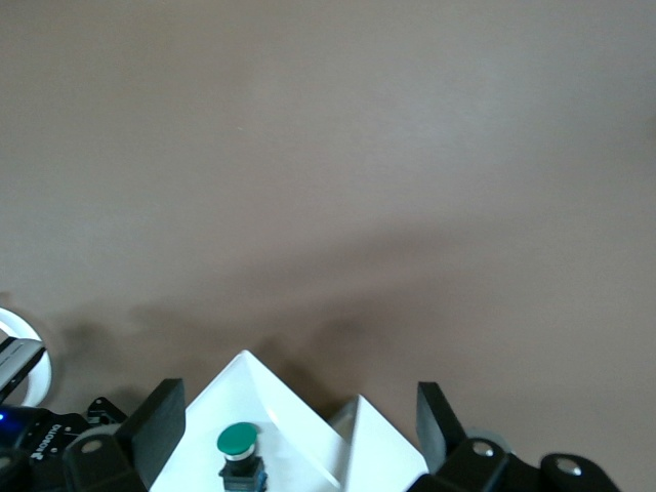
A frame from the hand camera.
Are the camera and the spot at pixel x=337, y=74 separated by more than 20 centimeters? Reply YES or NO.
YES.

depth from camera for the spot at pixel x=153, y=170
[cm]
About 46 centimeters.

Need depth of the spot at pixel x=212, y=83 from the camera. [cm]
About 44 centimeters.

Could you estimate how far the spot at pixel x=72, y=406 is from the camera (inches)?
About 21 inches.

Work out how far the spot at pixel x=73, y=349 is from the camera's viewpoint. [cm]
About 52 centimeters.

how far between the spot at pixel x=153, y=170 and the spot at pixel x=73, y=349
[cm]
About 27 centimeters.

